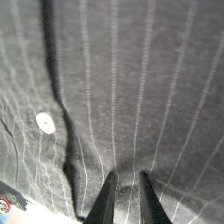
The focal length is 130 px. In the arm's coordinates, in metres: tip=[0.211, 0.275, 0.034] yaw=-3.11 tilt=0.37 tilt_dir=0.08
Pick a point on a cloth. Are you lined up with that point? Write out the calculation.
Cloth: at (174, 77)
Where the gripper would land: (123, 179)
Gap right in the picture ≈ 0.024 m
Gap up in the picture ≈ 0.074 m
Picture right, in the arm's axes = (cos(yaw), sin(yaw)) = (cos(-3.11), sin(-3.11)) = (-1.000, -0.032)
Picture up, in the arm's axes = (-sin(yaw), cos(yaw)) = (0.032, -1.000)
Move = gap right · picture right + gap up · picture up = 0.024 · (-1.000, -0.032) + 0.074 · (0.032, -1.000) = (-0.022, -0.075) m
Target = tip + move = (0.211, 0.275) + (-0.022, -0.075) = (0.189, 0.200) m
Length of the move = √((-0.022)² + (-0.075)²) = 0.078 m
Lined up (within 0.02 m)? 0.078 ≥ 0.02, so no
